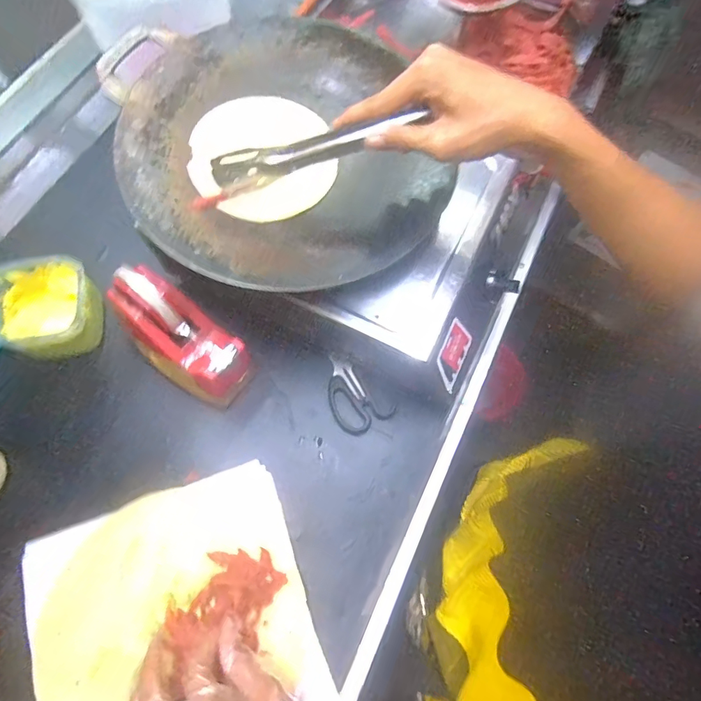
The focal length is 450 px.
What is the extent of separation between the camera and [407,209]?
0.462 metres

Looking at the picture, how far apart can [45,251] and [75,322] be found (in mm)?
184

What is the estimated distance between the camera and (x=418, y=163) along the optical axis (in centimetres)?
45.2

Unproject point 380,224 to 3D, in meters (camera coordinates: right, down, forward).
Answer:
(0.030, -0.128, 0.463)

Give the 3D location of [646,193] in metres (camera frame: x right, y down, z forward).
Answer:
(0.249, -0.133, 0.383)

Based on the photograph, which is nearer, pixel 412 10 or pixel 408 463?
pixel 408 463

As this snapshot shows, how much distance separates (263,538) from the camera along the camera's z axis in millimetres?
483

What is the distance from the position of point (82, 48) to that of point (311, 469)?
68.3 cm

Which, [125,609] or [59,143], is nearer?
[125,609]

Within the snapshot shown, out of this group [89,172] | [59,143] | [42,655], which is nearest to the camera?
[42,655]

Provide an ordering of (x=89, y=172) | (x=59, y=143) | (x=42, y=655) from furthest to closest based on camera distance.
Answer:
(x=59, y=143), (x=89, y=172), (x=42, y=655)

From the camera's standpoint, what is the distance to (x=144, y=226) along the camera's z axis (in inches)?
16.50

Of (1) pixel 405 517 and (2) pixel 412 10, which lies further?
(2) pixel 412 10

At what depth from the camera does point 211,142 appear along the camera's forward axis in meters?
0.468

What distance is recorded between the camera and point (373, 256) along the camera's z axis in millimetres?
454

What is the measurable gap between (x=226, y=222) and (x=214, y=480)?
277 mm

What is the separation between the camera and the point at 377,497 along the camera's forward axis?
1.673ft

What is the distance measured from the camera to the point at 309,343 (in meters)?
0.552

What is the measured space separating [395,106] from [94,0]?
0.415 meters

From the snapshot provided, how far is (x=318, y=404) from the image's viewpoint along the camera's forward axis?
0.538 meters

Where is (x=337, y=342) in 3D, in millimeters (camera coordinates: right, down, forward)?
(-16, -10, 553)

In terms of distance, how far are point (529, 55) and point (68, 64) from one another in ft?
2.155

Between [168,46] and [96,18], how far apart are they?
0.461 ft
